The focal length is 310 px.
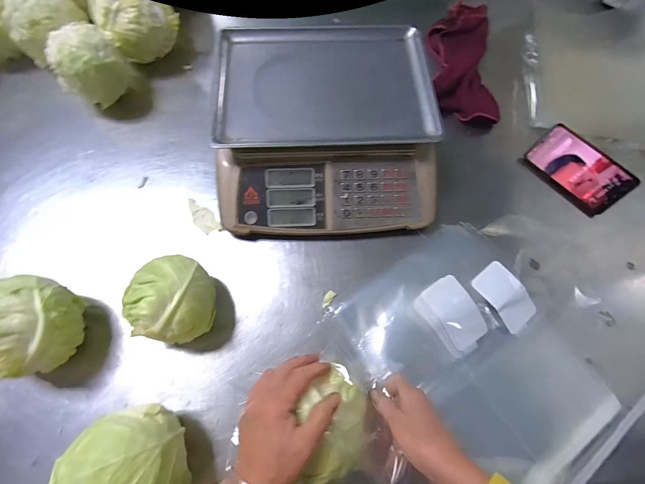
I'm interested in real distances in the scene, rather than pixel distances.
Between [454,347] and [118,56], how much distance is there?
684 millimetres

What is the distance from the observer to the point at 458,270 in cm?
46.3

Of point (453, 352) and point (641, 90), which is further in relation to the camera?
point (641, 90)

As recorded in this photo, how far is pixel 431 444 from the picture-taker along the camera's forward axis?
0.318m

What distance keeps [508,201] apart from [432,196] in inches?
8.10

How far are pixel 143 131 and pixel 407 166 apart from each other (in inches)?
18.06

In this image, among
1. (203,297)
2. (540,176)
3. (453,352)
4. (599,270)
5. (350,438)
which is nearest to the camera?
(350,438)

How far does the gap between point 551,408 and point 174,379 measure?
0.519 m

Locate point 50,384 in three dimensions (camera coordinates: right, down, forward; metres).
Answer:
(-0.345, 0.181, 0.392)

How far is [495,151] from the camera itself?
23.14 inches

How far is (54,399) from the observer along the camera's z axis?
0.390 metres

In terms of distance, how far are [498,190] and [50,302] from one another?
707 mm

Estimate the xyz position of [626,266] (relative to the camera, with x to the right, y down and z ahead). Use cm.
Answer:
(49.4, 4.0, 50.3)

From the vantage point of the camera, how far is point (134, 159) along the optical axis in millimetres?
522

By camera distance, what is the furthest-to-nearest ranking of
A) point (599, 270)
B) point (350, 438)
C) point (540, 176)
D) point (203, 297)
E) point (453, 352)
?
point (540, 176) → point (599, 270) → point (453, 352) → point (203, 297) → point (350, 438)

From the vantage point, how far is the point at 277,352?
1.432ft

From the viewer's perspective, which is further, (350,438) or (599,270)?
(599,270)

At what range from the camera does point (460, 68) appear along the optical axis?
1.895ft

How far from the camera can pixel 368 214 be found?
0.476 m

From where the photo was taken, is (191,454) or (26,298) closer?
(26,298)

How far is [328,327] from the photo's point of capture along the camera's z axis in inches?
17.73

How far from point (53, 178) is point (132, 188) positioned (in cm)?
12.4

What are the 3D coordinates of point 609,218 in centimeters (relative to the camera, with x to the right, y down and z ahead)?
(48.5, -4.0, 52.2)
